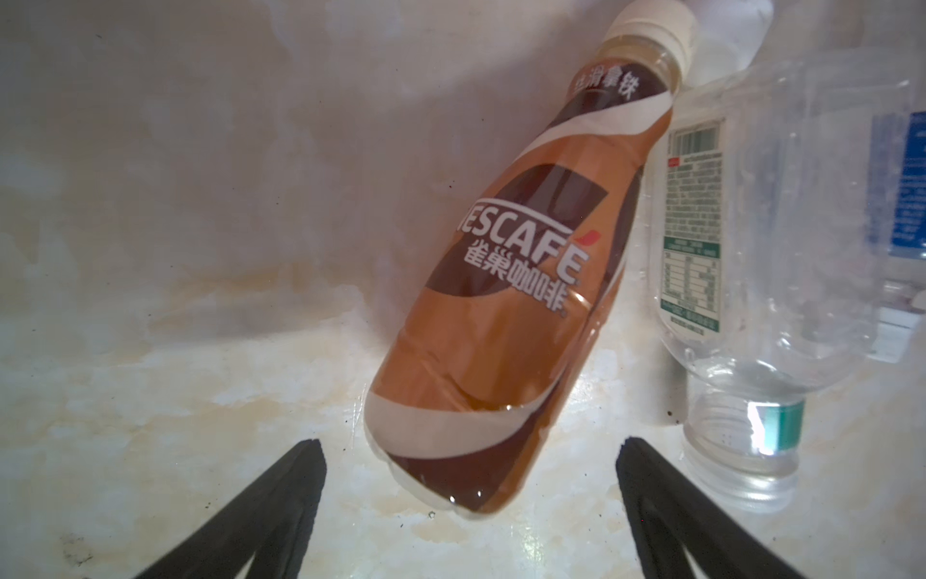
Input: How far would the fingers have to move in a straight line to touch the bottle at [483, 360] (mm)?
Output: About 33 mm.
